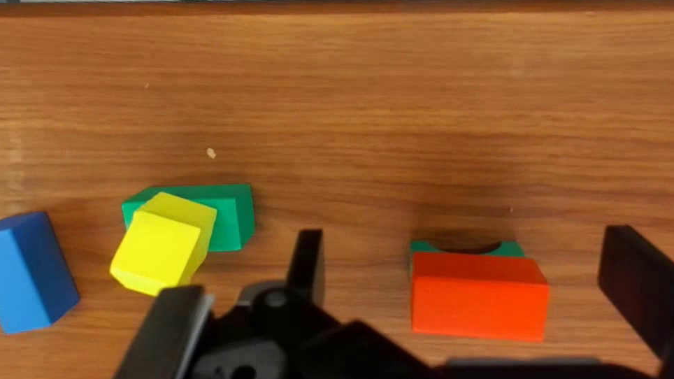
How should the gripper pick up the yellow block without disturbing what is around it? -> Grip it gently by its sides and lift it straight up so the block beneath it isn't knocked.
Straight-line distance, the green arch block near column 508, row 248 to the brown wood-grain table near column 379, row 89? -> Roughly 11.3 centimeters.
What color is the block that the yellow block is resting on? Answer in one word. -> Green
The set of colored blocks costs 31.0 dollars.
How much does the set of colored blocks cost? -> The set of colored blocks costs 31.0 dollars.
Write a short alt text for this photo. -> Colored blocks on a wood-grain surface below a gripper
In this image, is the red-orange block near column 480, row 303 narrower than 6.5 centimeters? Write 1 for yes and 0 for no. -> 1
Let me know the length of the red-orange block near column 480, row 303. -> Roughly 6.4 centimeters.
